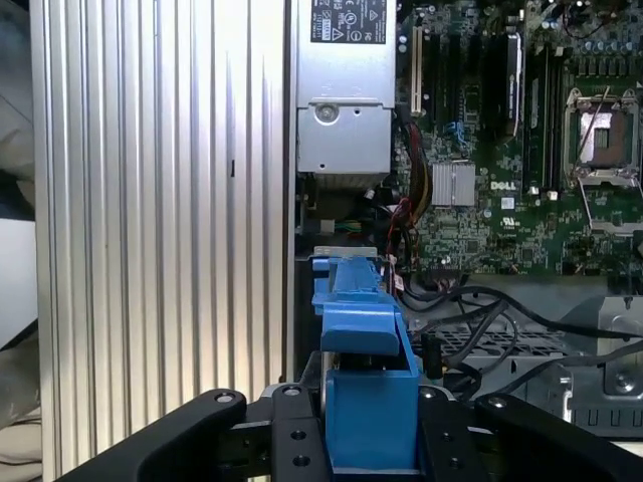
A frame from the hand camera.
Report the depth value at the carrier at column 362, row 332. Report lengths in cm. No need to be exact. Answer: It's roughly 10 cm from the lens.
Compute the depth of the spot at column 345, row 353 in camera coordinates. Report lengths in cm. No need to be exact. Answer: I'd say 11 cm.
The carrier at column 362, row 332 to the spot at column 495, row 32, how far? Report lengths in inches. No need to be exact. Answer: It's about 15 in.
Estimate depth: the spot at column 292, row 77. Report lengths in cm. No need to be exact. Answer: Depth: 26 cm.
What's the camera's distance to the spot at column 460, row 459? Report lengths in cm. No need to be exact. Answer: I'd say 9 cm.
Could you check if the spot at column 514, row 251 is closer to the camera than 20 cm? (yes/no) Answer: No.
